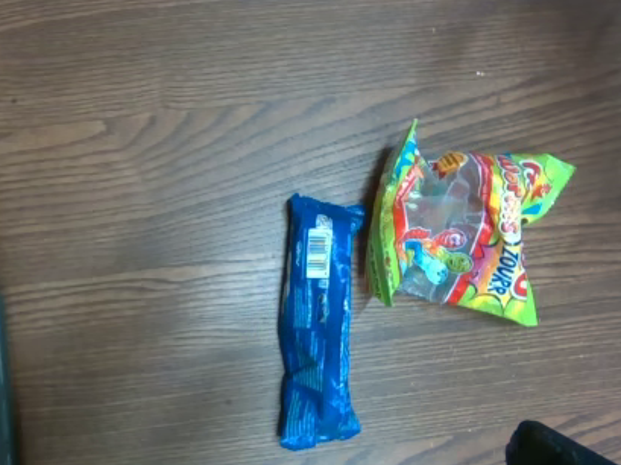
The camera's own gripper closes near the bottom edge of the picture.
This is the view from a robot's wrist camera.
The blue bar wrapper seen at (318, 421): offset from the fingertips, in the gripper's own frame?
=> 58 mm to the right / 189 mm down / 211 mm forward
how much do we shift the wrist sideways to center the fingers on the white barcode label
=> 60 mm to the right
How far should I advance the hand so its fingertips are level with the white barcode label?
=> 274 mm
